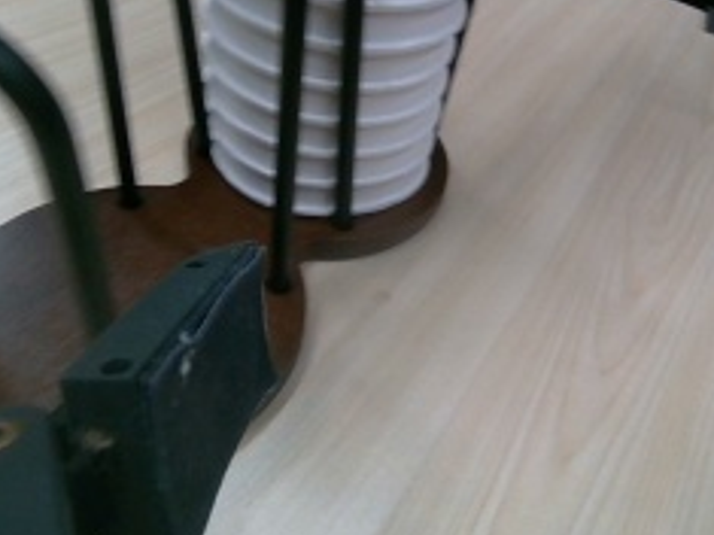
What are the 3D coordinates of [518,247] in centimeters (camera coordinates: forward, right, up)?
(26.4, 6.6, 0.8)

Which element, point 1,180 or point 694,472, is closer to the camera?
point 694,472

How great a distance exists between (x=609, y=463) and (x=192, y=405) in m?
0.164

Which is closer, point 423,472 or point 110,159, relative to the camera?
point 423,472

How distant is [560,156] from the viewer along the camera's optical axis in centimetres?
31.3

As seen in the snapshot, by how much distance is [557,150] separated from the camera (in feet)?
1.034

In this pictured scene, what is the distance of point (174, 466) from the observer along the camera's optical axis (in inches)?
2.94

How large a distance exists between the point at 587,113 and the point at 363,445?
0.763ft

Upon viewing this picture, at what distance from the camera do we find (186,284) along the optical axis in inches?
3.54

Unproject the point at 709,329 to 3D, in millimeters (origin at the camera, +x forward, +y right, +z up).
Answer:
(246, 139, -25)

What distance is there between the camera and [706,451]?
0.683ft

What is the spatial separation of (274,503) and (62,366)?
0.070 meters

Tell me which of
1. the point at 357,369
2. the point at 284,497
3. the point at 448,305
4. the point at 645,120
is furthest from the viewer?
the point at 645,120

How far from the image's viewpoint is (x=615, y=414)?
215 mm

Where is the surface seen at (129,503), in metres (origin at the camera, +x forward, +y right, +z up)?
(0.073, -0.023, -0.024)

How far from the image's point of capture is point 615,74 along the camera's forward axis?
378mm

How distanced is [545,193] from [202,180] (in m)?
0.148

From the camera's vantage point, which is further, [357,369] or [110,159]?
[110,159]

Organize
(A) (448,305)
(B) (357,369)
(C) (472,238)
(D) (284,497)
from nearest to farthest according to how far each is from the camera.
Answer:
(D) (284,497) < (B) (357,369) < (A) (448,305) < (C) (472,238)

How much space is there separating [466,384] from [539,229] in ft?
0.292

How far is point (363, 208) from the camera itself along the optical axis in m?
0.247

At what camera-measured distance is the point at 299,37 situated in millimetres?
158

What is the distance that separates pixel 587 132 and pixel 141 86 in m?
0.219
